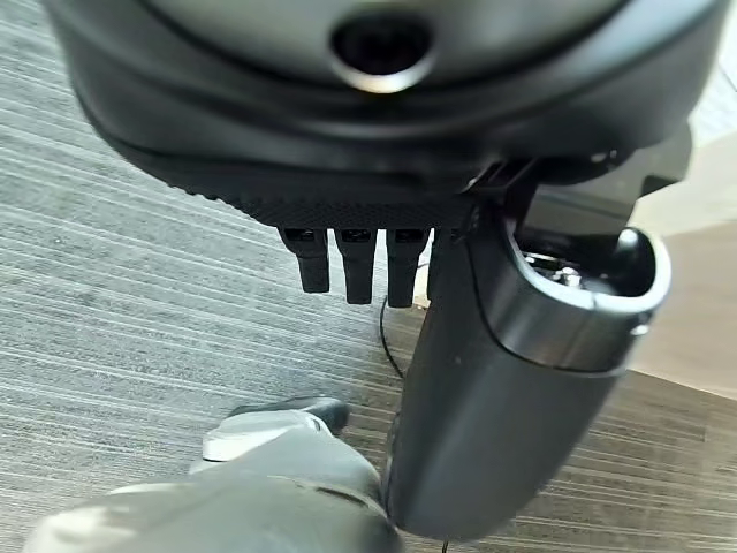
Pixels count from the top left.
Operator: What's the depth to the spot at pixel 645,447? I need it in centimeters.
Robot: 81.0
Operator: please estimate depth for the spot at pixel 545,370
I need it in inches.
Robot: 2.4
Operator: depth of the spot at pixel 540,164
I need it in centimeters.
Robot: 5.5
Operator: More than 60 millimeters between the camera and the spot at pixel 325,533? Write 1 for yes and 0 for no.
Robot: 1
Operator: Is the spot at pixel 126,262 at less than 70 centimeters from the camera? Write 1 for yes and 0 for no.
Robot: 1
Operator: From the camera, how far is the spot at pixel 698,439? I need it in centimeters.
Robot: 86.7
